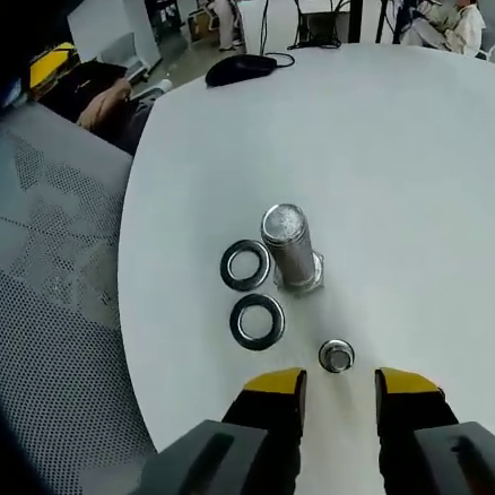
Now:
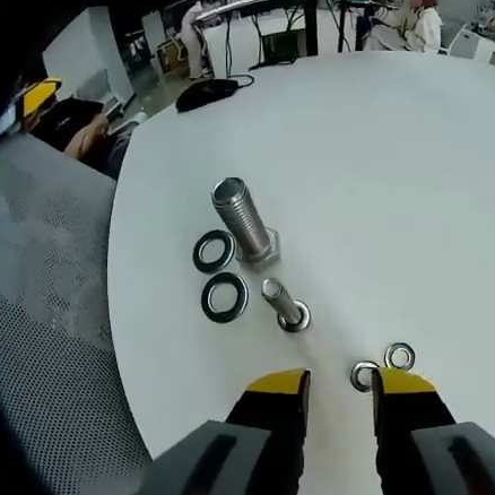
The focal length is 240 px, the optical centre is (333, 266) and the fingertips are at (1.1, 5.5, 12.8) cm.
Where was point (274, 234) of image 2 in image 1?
[319, 260]
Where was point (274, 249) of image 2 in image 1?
[318, 278]
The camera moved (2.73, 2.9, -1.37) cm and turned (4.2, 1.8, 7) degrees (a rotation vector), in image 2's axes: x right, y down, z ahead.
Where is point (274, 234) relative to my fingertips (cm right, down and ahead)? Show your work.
Match in image 1: (319, 260)
Lens distortion: small
With the camera's turn undone = (319, 260) rotated by (-4.2, -1.8, -7) degrees = (312, 280)
Parallax in y = 280 − 234 = 46 px
Pixels from centre = 280 − 266 = 14 px
Depth = (focal length × move down − pixels from centre × move ahead) ÷ parallax = (240 × 2.9 − 14 × (-1.37)) ÷ 46 = (696 − (-19.18)) ÷ 46 = 715.18 ÷ 46 = 15.5 cm
Right of the camera ≈ -4.0 cm
Down from the camera ≈ -2.1 cm
Offset = (right, down, depth) − fingertips = (-4.0, -2.1, 15.5) − (1.1, 5.5, 12.8) = (-5.1, -7.6, 2.7) cm
Between the fingers? no
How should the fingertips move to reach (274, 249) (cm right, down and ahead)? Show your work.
Match in image 1: (318, 278)
Lens distortion: small
With the camera's turn undone = (318, 278) rotated by (-4.2, -1.8, -7) degrees = (313, 298)
Parallax in y = 298 − 249 = 49 px
Pixels from centre = 298 − 266 = 32 px
Depth = (focal length × move down − pixels from centre × move ahead) ÷ parallax = (240 × 2.9 − 32 × (-1.37)) ÷ 49 = (696 − (-43.84)) ÷ 49 = 739.84 ÷ 49 = 15.1 cm
Right of the camera = (x − centre x) × depth ÷ focal length = (274 − 333) × 15.1 ÷ 240 = -3.7 cm
Down from the camera = (y − centre y) × depth ÷ focal length = (249 − 266) × 15.1 ÷ 240 = -1.1 cm
Offset = (right, down, depth) − fingertips = (-3.7, -1.1, 15.1) − (1.1, 5.5, 12.8) = (-4.8, -6.6, 2.3) cm
Between the fingers? no
